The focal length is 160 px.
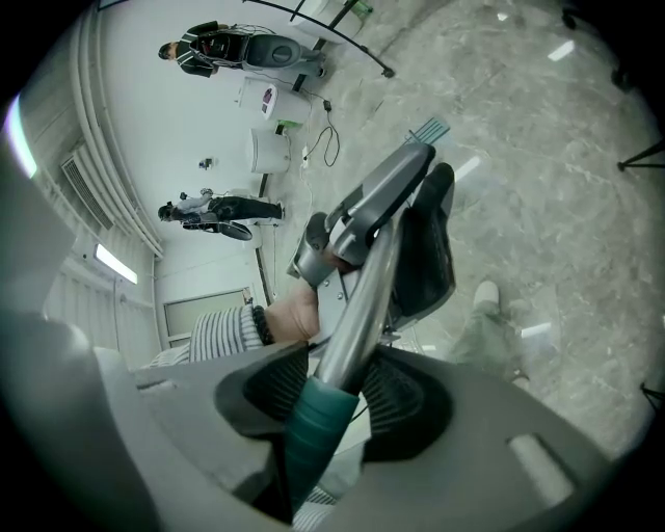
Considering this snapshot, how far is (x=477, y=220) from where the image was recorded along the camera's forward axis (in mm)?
478

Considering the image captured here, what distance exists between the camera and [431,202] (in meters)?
0.103

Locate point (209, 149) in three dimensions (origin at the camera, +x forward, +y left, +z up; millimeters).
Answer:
(1657, 1855, 1743)

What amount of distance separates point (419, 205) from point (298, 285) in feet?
0.431

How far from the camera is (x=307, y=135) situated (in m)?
1.358

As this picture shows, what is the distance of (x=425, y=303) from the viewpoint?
0.107m

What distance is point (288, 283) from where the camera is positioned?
2373 mm

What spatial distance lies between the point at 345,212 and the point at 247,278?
4110 mm

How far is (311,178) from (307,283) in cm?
154.5

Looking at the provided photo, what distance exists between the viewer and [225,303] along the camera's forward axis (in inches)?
129.29

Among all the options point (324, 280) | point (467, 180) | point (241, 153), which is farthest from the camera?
point (241, 153)

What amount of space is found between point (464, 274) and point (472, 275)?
3.1 centimetres

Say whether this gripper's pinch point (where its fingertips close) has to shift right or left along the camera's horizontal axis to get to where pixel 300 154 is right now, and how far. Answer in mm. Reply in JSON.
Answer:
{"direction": "left", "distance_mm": 354}

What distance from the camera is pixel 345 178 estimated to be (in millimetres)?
1039

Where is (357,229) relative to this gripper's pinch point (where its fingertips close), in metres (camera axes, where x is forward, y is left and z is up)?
(0.022, -0.027, 0.083)

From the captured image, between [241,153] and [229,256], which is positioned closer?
[241,153]

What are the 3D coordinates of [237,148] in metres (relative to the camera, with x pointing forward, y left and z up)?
(1.882, 1.494, 1.830)

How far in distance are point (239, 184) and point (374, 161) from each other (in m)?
2.698

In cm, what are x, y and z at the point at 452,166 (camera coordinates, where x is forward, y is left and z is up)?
(50.3, -50.2, 41.7)

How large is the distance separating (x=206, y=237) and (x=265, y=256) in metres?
1.627

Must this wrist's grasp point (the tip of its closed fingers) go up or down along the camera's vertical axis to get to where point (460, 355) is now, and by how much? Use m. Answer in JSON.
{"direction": "down", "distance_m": 0.381}

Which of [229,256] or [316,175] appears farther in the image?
[229,256]

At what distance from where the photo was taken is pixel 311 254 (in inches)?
5.41

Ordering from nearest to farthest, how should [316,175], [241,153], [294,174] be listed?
[316,175], [294,174], [241,153]

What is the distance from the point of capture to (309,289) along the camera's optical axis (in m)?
0.149

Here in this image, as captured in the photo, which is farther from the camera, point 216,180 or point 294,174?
point 216,180

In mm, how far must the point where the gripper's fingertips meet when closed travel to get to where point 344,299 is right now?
32
